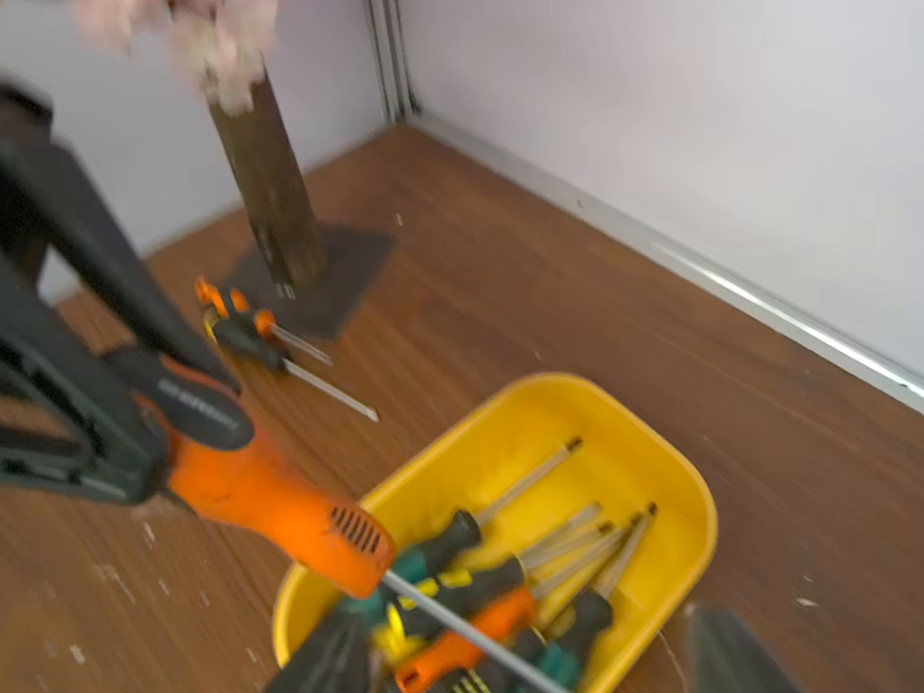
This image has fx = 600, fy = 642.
the orange-and-black screwdriver at column 275, row 488 side-to-side offset relative to the gripper: 5.7 centimetres to the left.
the orange-and-black screwdriver at column 275, row 488 depth along approach from the fingertips: 5.2 centimetres.
